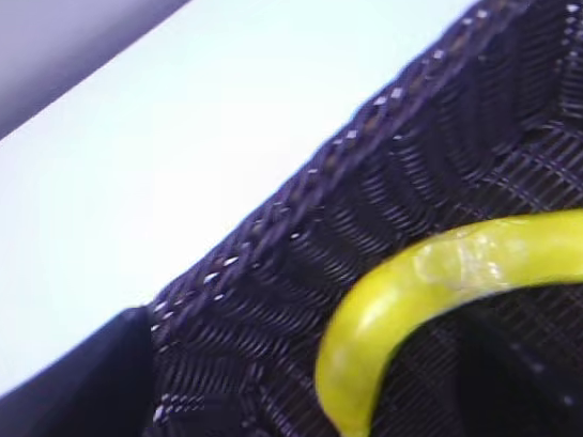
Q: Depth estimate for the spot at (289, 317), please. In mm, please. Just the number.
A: 268
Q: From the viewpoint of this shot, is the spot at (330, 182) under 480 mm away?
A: yes
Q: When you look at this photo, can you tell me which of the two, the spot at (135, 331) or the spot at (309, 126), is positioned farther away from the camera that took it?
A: spot at (309, 126)
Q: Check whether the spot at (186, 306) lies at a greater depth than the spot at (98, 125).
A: no
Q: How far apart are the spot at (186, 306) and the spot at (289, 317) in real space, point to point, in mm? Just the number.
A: 77
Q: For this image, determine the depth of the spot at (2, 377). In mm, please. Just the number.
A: 338
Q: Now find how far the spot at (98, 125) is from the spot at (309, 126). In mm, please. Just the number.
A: 148
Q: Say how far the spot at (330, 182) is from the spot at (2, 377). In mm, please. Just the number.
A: 268
